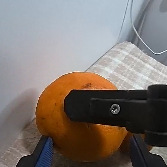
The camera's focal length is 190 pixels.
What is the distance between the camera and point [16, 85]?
Looks like 12.7 cm.
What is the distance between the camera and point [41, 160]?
Looks like 9.2 cm.
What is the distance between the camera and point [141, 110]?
Looks like 7.4 cm.
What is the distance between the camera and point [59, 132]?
Looks like 11.7 cm.
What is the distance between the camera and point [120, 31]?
Looks like 33.3 cm.
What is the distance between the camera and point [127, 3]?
Looks like 27.9 cm.
